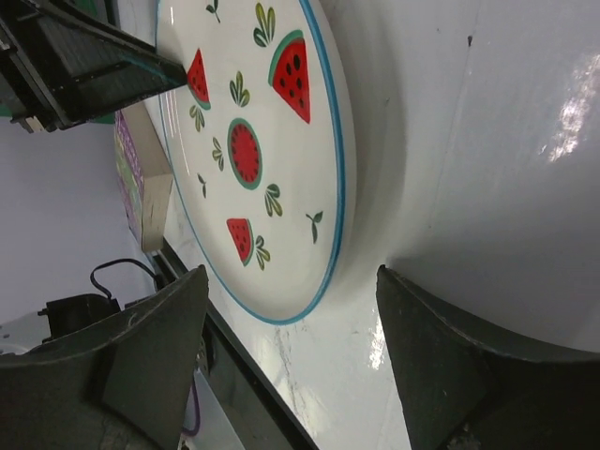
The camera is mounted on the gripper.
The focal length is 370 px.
The forward distance from the fingertips along the tool axis to the fruit plate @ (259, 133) is 3.5 in.
The arm's lateral step to align the jaws with the fruit plate is 0.7 in left.
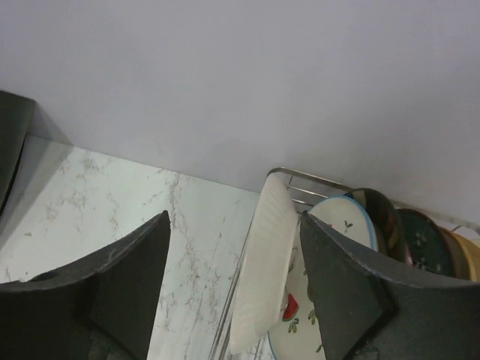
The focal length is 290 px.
The arm's lateral step to align the jaws with the plate @ (294, 337) is 2.7 in right.
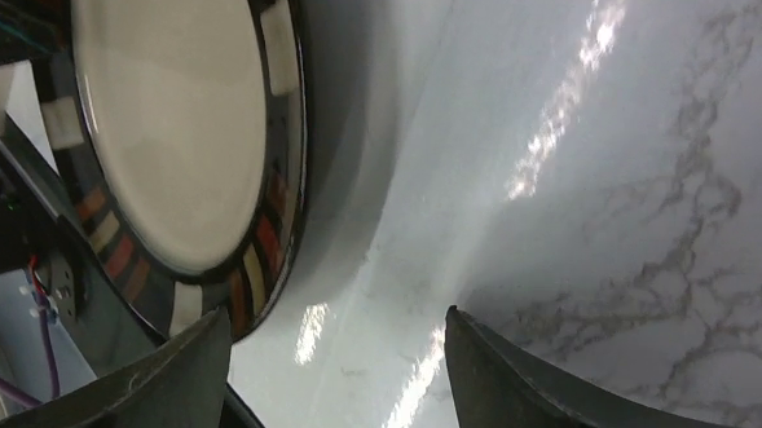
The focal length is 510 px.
The arm's lateral step to align the jaws with the dark plate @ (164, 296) is 3.4 in left.
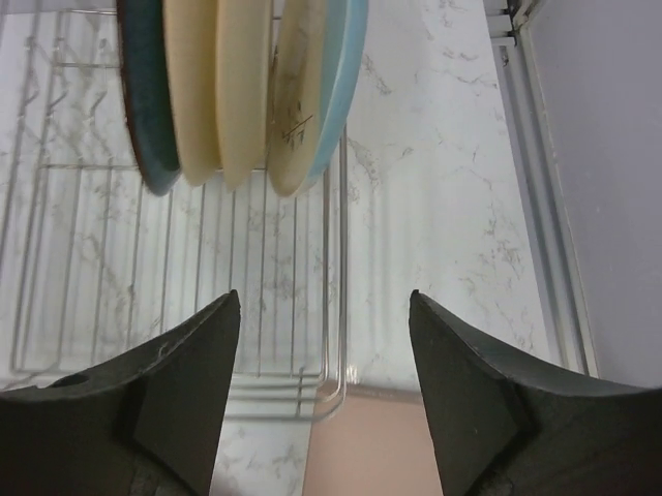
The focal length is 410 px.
The arm's lateral step to align the jaws with the dark plate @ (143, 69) is 4.0 in left.
